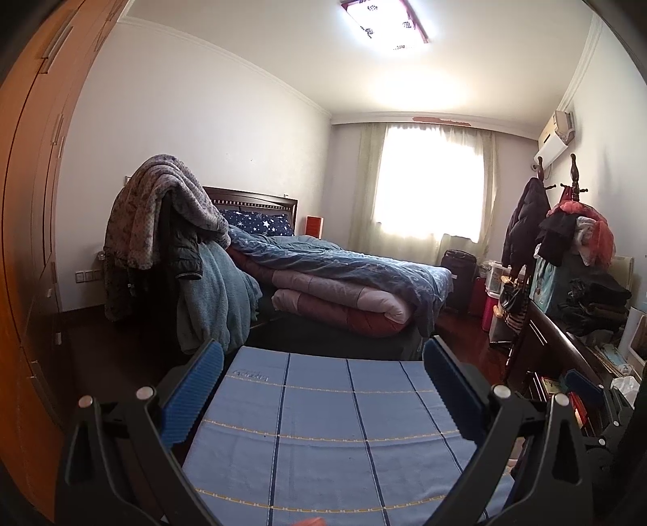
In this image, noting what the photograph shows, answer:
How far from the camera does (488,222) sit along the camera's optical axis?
2.66m

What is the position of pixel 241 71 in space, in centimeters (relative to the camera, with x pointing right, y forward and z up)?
(-91.2, 197.1, 217.1)

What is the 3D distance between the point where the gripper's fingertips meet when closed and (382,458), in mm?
384

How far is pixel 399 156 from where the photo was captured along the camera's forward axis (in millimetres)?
3179

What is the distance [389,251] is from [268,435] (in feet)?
10.72

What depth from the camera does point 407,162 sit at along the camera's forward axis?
3.14 metres

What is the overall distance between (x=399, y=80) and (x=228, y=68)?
1878 mm

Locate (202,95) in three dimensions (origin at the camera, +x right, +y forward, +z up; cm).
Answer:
(-116.7, 173.8, 165.8)

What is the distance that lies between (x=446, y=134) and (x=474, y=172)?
0.67m

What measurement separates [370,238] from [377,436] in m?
3.29

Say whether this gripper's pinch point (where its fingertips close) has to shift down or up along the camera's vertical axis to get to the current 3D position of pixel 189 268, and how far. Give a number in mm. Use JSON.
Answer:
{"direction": "up", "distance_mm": 37}

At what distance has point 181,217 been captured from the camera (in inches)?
26.78

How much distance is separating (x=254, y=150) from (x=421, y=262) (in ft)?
8.36

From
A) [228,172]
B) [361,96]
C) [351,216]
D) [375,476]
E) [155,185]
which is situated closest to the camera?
[375,476]

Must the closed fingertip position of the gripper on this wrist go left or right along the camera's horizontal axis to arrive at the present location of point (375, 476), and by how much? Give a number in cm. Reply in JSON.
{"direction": "right", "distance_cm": 8.6}

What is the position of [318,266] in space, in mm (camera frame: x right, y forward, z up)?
(-21, 976, 11)

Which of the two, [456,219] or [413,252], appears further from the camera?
[413,252]

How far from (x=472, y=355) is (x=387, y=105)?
3233 mm

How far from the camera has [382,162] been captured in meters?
3.31

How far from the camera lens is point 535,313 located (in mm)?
1038

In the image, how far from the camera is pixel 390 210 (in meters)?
3.36

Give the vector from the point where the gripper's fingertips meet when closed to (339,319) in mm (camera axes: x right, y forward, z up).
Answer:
(55, 749, -146)

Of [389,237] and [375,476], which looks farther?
[389,237]

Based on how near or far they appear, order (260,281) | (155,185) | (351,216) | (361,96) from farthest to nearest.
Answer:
(351,216) → (361,96) → (260,281) → (155,185)

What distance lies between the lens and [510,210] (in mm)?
2482

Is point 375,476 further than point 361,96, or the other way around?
point 361,96

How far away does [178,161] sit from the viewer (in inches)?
26.31
